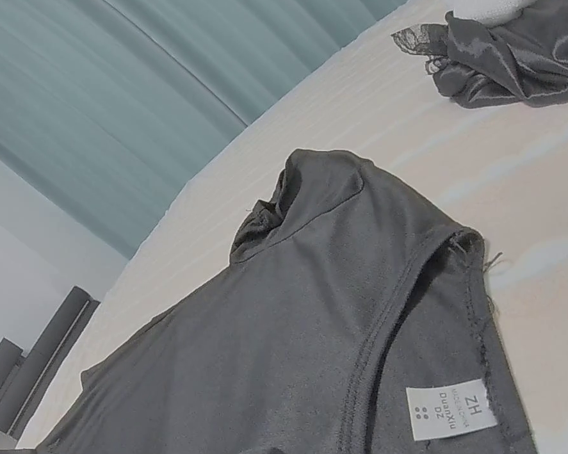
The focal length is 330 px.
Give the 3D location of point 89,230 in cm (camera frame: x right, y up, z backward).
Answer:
(-150.8, 2.6, -235.5)

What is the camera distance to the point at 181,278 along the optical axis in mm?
497

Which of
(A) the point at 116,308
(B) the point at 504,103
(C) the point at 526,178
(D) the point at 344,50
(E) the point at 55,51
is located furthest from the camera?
(E) the point at 55,51

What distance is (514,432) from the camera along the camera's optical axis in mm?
85

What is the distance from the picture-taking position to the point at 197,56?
5.162 ft

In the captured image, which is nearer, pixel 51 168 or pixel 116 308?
pixel 116 308

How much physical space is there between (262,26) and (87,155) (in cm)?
135.3

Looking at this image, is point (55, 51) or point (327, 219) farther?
point (55, 51)

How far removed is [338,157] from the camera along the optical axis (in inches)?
12.87

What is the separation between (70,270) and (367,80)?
239.3 centimetres

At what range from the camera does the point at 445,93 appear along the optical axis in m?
0.282

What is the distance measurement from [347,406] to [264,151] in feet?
2.117

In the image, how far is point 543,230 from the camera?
138 millimetres

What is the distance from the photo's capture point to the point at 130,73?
5.394ft

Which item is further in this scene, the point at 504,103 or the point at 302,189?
the point at 302,189

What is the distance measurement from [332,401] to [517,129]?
0.682 feet

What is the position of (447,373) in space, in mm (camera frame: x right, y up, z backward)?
(67, -55, -118)

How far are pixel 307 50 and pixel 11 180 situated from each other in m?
2.184

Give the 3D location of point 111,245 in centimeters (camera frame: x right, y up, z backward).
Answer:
(-137.2, -10.4, -246.0)

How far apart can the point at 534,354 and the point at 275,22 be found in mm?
1648

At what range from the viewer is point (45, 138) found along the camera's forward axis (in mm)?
1892

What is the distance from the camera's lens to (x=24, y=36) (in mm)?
1472

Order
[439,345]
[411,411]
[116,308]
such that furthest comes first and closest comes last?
1. [116,308]
2. [439,345]
3. [411,411]
